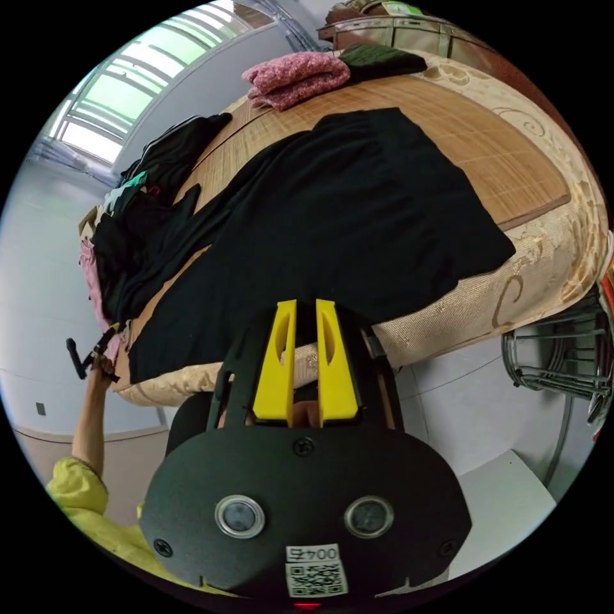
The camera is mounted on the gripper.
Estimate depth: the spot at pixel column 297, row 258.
22.7 cm or so.
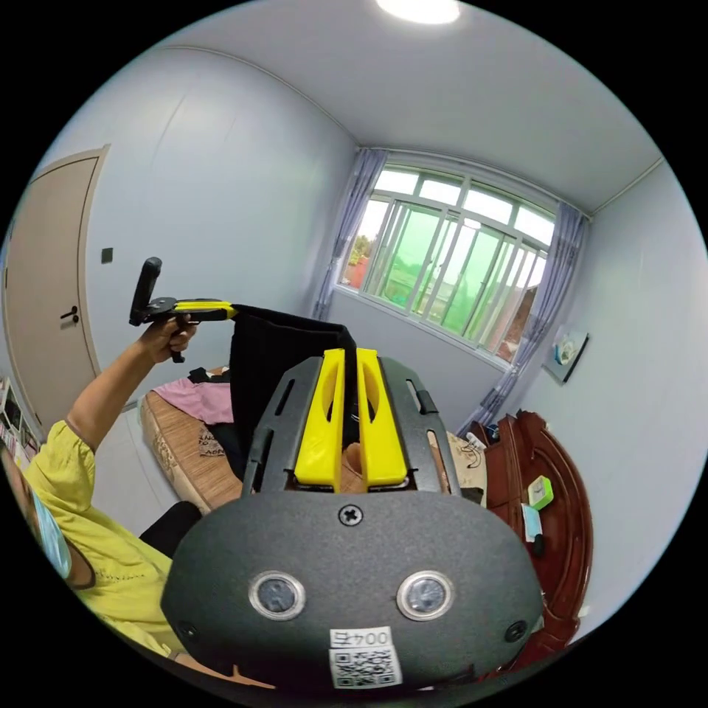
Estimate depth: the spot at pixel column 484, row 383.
249.7 cm or so.
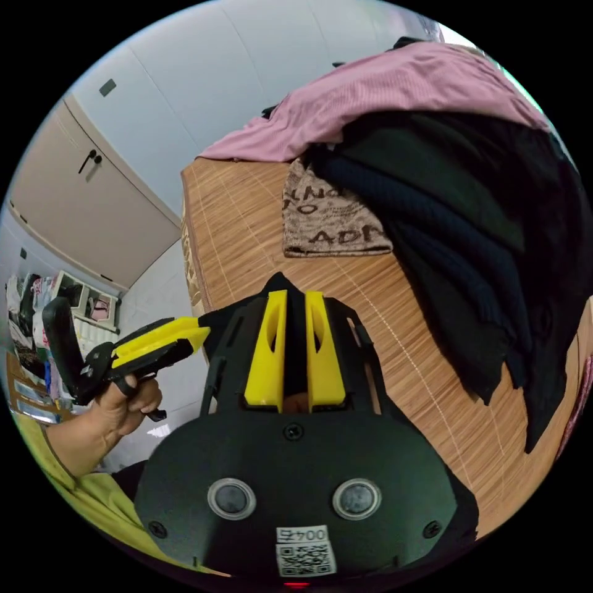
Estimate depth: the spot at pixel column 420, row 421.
19.0 cm or so.
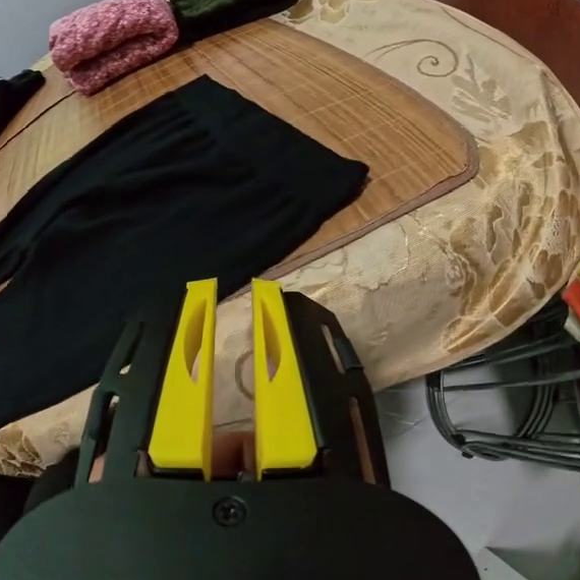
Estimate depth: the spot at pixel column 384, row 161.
31.0 cm or so.
